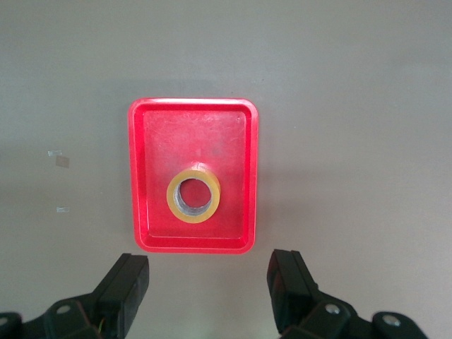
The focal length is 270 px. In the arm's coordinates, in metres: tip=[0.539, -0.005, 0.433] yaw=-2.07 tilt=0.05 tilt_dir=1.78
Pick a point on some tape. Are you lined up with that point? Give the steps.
Tape: at (191, 215)
Going straight down, the gripper lands at: (228, 167)
Error right in the picture ≈ -0.080 m
Error up in the picture ≈ -0.096 m
Picture right, in the arm's axes = (cos(yaw), sin(yaw)) = (cos(-2.07), sin(-2.07)) = (-0.479, -0.878)
Picture up, in the arm's axes = (-sin(yaw), cos(yaw)) = (0.878, -0.479)
Move = error right × picture right + error up × picture up = -0.080 × (-0.479, -0.878) + (-0.096) × (0.878, -0.479) = (-0.046, 0.116) m
Target = tip + move = (0.539, -0.005) + (-0.046, 0.116) = (0.493, 0.111) m
Distance to move = √((-0.046)² + 0.116²) = 0.125 m
Lined up (within 0.02 m)? 0.125 ≥ 0.02, so no
